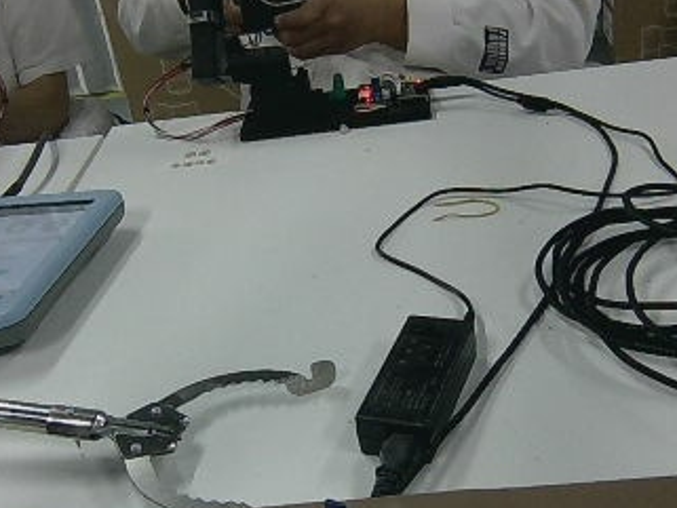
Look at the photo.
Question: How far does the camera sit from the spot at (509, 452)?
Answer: 55.6 cm

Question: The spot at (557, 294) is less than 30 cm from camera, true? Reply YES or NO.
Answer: NO

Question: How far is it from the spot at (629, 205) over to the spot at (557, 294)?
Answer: 13.9 cm

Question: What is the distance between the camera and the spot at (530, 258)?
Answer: 72.9 cm

